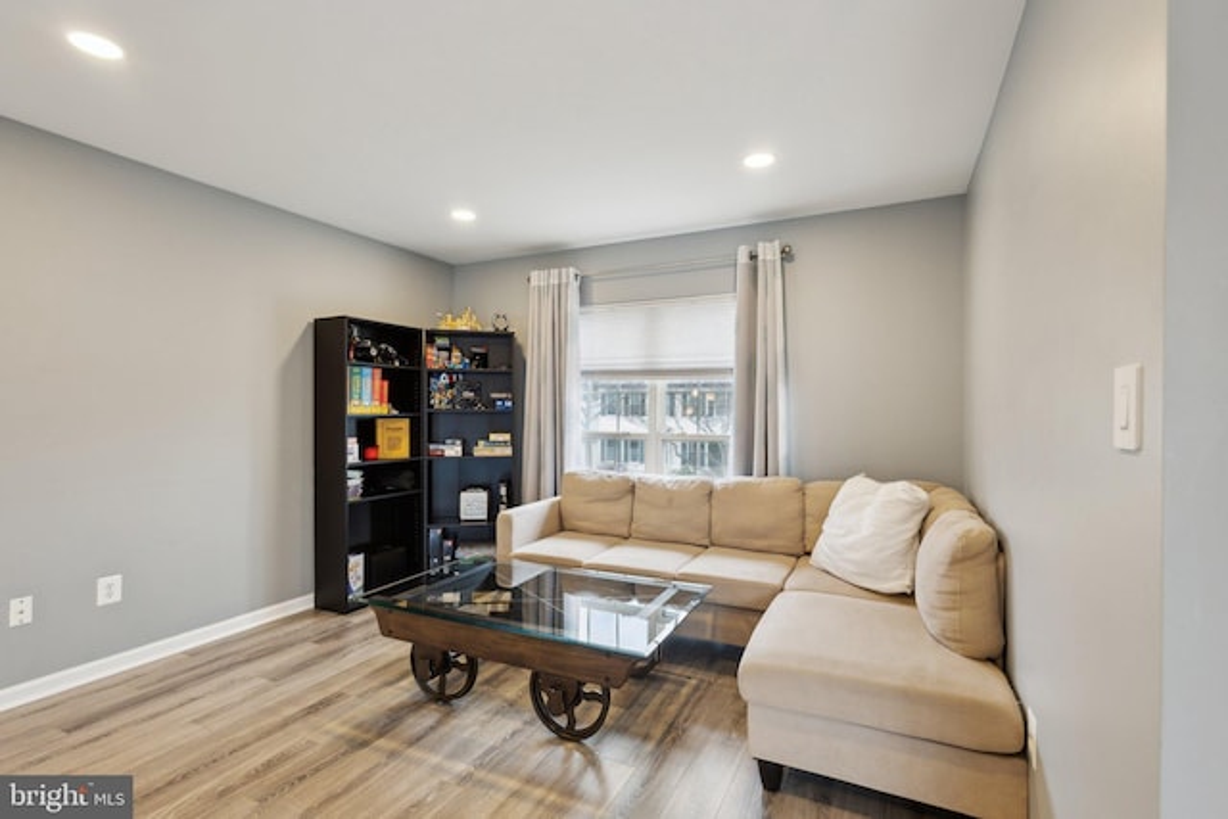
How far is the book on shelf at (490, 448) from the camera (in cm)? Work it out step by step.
Edges: (473, 448), (513, 448)
Actual span ≈ 30.5 cm
Apparent span = 513 − 473 = 40 px
Focal length ≈ 560 px
Depth = focal length × actual span ÷ apparent span = 560 × 30.5 ÷ 40 = 427.0 cm
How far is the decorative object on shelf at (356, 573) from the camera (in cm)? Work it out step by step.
Edges: (355, 553), (355, 599)
Actual span ≈ 30.0 cm
Apparent span = 599 − 553 = 46 px
Depth = focal length × actual span ÷ apparent span = 560 × 30.0 ÷ 46 = 365.2 cm
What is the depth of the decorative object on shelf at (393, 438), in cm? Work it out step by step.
Edges: (392, 417), (392, 459)
Actual span ≈ 29.7 cm
Apparent span = 459 − 417 = 42 px
Depth = focal length × actual span ÷ apparent span = 560 × 29.7 ÷ 42 = 396.0 cm
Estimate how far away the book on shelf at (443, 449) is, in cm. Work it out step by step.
Edges: (428, 448), (463, 447)
Actual span ≈ 26.8 cm
Apparent span = √((463 − 428)² + (448 − 447)²) = 35 px
Depth = focal length × actual span ÷ apparent span = 560 × 26.8 ÷ 35 = 428.8 cm
